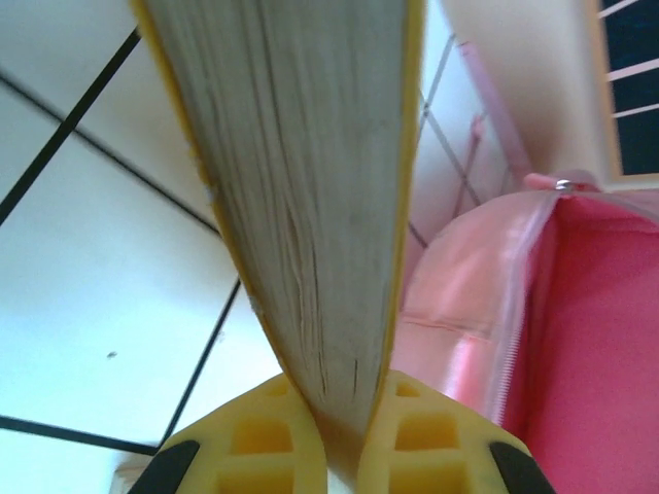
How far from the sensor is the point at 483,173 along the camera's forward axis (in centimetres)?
45.3

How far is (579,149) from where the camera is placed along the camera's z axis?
1.624ft

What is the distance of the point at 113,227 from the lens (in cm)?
16.2

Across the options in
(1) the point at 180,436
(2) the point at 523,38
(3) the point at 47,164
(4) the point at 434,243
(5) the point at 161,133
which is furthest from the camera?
(2) the point at 523,38

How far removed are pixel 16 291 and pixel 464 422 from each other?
0.488ft

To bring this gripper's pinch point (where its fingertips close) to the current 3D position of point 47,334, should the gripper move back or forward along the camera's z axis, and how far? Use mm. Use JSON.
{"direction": "forward", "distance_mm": 53}

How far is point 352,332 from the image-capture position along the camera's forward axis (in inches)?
2.85

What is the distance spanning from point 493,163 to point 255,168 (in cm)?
47.3

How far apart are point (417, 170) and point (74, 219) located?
26.4cm

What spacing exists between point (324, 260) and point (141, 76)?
0.148m

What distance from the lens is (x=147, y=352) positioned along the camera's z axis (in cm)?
17.4

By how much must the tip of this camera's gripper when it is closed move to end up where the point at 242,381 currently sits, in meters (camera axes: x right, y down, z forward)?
(-0.046, 0.035, 0.119)

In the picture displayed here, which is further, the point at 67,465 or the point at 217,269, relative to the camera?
the point at 217,269

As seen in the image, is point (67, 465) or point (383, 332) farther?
point (67, 465)

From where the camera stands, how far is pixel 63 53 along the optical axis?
0.485 ft

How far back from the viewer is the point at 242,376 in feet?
0.697

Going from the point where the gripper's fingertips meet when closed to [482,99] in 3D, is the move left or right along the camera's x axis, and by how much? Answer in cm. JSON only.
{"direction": "right", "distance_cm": 16.9}

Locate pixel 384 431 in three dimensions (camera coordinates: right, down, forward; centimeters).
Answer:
(1.0, 3.1, 6.9)

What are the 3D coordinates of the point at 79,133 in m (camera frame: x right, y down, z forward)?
(-0.094, -0.044, 0.152)

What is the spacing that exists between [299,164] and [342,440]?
56mm

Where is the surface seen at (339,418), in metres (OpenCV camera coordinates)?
(0.002, 0.033, 0.080)

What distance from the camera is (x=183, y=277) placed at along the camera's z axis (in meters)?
0.186

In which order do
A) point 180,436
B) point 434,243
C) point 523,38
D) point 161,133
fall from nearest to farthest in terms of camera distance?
1. point 180,436
2. point 161,133
3. point 434,243
4. point 523,38

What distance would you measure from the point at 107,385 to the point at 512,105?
47.9 cm

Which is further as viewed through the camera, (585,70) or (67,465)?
(585,70)

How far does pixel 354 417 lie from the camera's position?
0.079m

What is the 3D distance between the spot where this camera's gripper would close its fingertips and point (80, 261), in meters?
0.116
